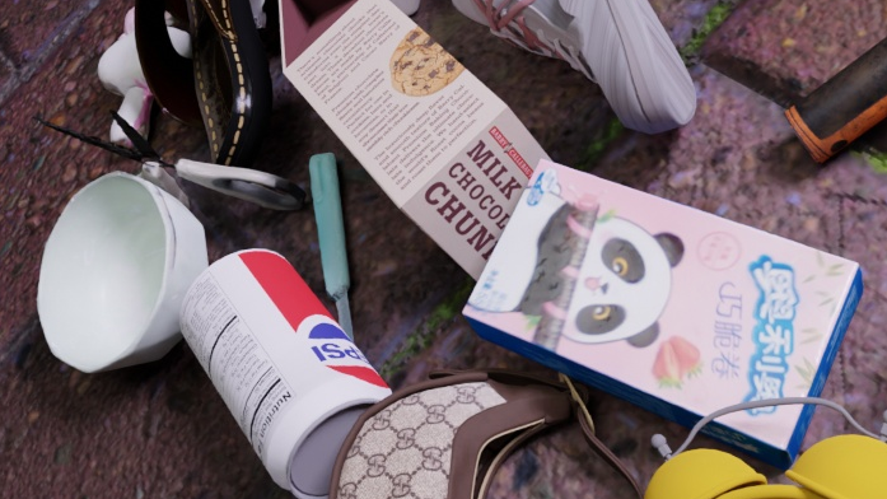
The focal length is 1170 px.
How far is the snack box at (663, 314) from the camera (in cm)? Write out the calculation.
Opposite edges: (496, 240), (829, 374)
Actual size ≈ 16.0 cm
Size in the image = √((829 - 496)² + (374 - 240)²) = 359 px
Depth = focal length · actual size / size in the image = 1170 · 16.0 / 359 = 52.1 cm
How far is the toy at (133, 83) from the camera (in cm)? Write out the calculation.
Opposite edges: (174, 20), (109, 137)
Actual size ≈ 9.7 cm
Size in the image = √((174 - 109)² + (137 - 20)²) = 134 px
Depth = focal length · actual size / size in the image = 1170 · 9.7 / 134 = 84.7 cm
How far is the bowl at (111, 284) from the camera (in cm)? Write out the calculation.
Opposite edges: (122, 171), (122, 368)
Actual size ≈ 11.8 cm
Size in the image = 368 - 171 = 197 px
Depth = focal length · actual size / size in the image = 1170 · 11.8 / 197 = 70.1 cm
